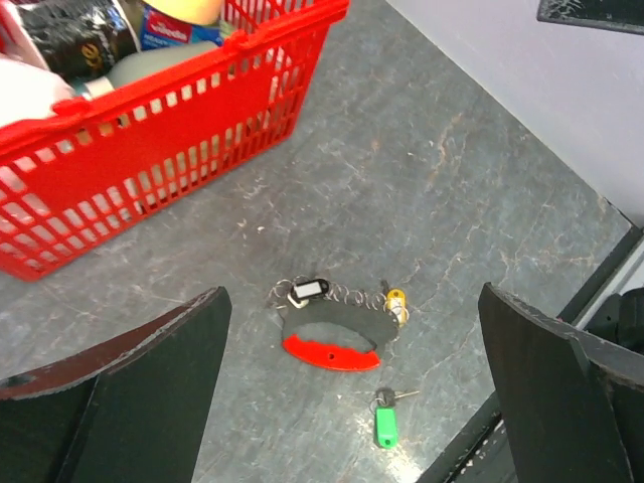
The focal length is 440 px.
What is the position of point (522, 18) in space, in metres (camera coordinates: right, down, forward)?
(0.339, -0.377, 0.701)

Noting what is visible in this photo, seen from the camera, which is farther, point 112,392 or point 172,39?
point 172,39

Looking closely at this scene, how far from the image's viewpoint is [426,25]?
0.828 metres

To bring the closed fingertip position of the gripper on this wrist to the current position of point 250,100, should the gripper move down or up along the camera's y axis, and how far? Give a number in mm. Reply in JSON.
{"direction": "up", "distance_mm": 176}

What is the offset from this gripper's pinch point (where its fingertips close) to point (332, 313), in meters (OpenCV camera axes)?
(0.003, 0.070, 0.390)

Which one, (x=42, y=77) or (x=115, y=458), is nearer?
(x=115, y=458)

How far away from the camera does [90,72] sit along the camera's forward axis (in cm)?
51.9

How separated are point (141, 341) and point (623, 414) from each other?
0.095 meters

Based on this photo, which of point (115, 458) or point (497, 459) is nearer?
point (115, 458)

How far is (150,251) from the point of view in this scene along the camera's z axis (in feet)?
1.789

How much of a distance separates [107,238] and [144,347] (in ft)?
1.592

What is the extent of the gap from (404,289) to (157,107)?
0.357 m

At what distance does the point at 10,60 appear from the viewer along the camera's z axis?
0.411 m

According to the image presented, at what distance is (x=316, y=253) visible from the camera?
57.6 centimetres

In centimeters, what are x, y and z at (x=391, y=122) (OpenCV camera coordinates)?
(11.5, -19.4, 70.1)

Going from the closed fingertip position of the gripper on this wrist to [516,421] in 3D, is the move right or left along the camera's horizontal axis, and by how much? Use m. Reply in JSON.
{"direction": "right", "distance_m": 0.041}

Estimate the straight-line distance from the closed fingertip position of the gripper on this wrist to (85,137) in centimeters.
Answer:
32.8

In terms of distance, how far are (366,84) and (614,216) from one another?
47.3 centimetres

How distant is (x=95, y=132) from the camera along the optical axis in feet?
1.216

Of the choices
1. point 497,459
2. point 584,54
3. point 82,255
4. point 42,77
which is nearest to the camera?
point 42,77

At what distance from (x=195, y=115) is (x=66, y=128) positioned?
0.435ft

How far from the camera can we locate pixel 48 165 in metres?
0.370

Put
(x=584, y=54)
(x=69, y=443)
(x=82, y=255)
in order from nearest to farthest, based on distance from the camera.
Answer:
(x=69, y=443)
(x=82, y=255)
(x=584, y=54)

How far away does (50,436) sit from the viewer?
6.6 centimetres

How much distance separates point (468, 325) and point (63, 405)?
55.1 cm

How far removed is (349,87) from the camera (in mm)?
721

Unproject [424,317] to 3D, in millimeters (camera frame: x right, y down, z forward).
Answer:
(134, 99, 556)
